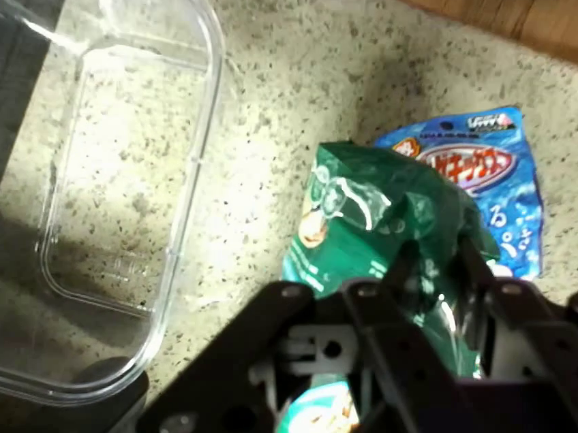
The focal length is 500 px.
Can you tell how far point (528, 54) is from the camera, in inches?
10.7in
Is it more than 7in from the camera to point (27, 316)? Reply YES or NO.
YES
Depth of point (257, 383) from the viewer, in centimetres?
9.7cm
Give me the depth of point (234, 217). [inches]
11.9in
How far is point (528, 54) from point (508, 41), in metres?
0.013m
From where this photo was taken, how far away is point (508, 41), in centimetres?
27.3cm
